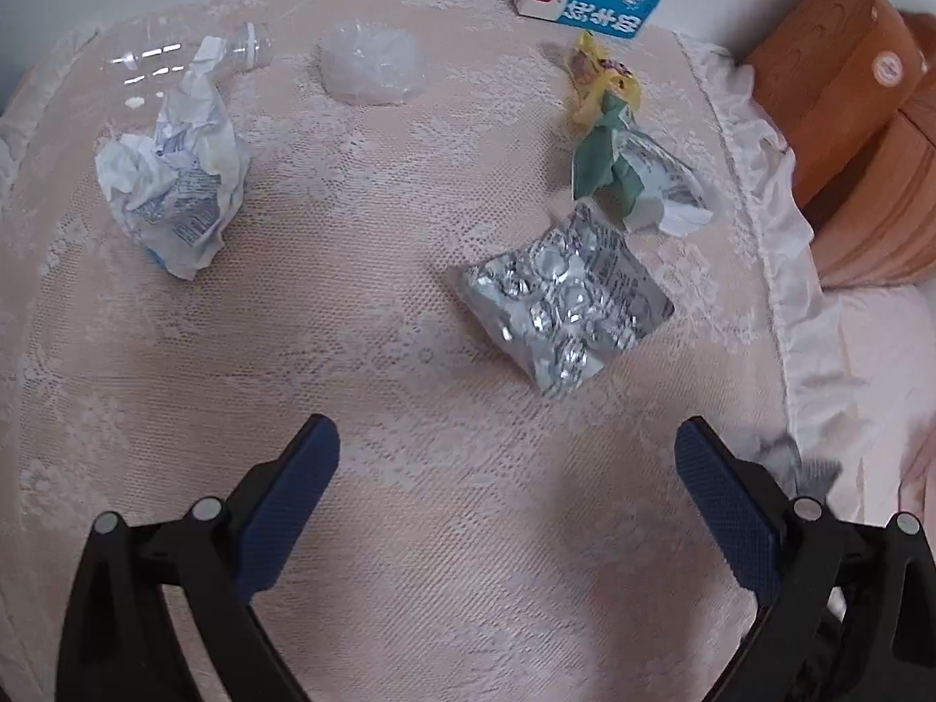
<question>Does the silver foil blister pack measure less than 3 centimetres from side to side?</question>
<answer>no</answer>
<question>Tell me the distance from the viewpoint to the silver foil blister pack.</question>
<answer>around 20.0 centimetres</answer>
